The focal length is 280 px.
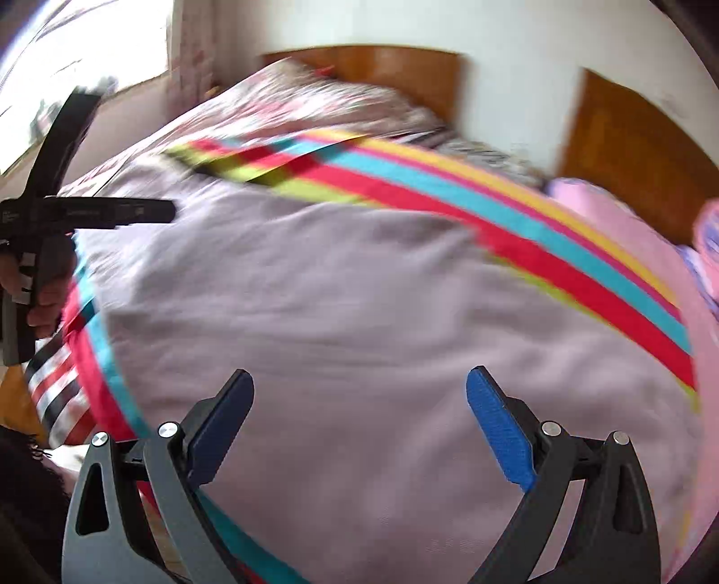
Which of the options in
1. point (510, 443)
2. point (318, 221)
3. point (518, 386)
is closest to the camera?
point (510, 443)

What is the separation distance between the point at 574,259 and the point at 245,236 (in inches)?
14.67

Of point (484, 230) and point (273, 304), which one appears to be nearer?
point (273, 304)

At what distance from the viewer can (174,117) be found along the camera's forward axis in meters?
1.446

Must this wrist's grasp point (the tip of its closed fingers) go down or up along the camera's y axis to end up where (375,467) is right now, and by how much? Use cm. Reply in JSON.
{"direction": "down", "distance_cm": 5.4}

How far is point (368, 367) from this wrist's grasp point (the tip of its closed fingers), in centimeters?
3.8

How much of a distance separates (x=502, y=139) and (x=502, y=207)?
1.242 meters

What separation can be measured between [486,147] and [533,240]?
122.6 cm

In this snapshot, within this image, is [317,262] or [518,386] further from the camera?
[317,262]

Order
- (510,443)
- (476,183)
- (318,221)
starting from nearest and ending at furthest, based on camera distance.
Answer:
(510,443), (318,221), (476,183)

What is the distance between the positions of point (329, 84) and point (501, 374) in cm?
170.5

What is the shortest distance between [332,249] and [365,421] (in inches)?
5.64

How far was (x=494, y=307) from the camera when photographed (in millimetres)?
196

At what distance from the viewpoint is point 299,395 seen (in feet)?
0.506

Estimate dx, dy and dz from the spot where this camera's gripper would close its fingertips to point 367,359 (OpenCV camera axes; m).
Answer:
(0.003, 0.001, 0.041)

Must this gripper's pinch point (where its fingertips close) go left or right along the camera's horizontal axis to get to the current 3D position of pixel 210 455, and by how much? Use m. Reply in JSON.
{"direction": "left", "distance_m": 0.048}

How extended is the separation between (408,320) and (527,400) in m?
0.097

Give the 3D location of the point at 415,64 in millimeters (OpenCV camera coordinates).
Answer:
(295, -1263, 1081)

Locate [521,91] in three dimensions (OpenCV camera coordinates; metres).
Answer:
(0.808, -1.038, 0.929)

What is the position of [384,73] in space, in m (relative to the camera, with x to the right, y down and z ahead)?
(0.138, -1.278, 1.201)

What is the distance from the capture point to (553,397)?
0.139m

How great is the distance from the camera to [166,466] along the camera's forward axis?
49 mm

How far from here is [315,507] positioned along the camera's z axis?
11.5 cm

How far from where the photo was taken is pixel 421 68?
1088 mm

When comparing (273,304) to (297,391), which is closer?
(297,391)

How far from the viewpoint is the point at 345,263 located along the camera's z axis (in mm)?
223

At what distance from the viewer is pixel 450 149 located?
109.1 centimetres
